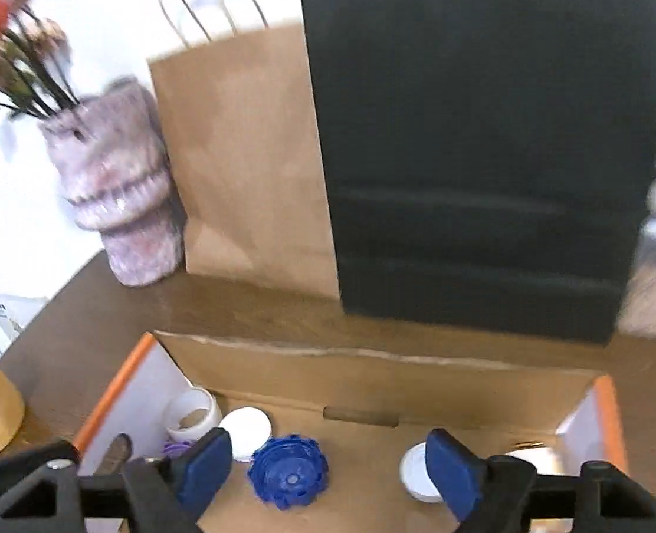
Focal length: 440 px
I want to know how far the point at <142, 326> is from the point at <599, 377>. Measure in metres. A rough figure will do.
0.44 m.
Which is closer to where the photo was taken from, the point at <179, 286> or the point at <599, 377>?
The point at <599, 377>.
I'd like the distance from the camera to the point at <439, 315>. Measure in metres. A rough figure will do.
0.38 m.
Depth ordering question: the point at <28, 216> in front of the point at <68, 331> relative to the camera?
No.
